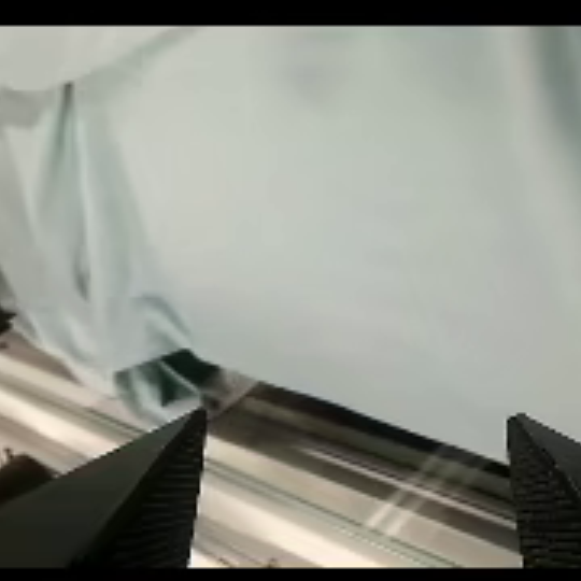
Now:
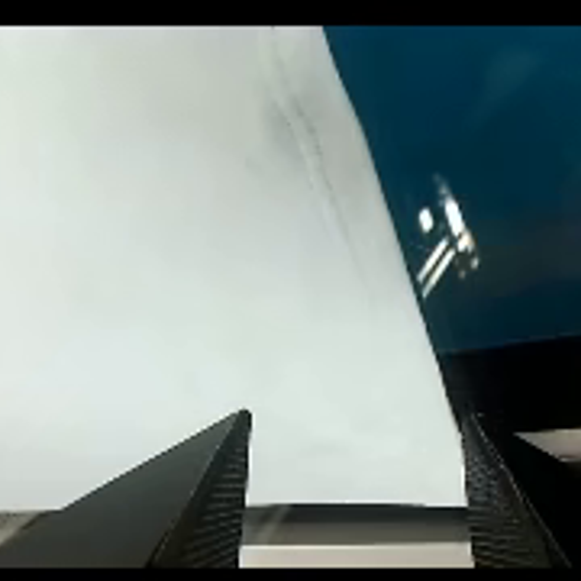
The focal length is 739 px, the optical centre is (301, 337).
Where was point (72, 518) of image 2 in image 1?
on the gripper
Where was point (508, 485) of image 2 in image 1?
on the gripper
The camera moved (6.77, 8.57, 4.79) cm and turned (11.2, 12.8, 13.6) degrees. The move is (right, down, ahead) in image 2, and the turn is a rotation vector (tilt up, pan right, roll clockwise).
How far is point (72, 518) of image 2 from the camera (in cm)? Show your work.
Same point in image 1: it moves with the camera, so can't triangulate
Depth ≈ 11.7 cm
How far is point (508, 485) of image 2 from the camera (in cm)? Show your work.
Same point in image 1: it moves with the camera, so can't triangulate
Depth ≈ 14.1 cm
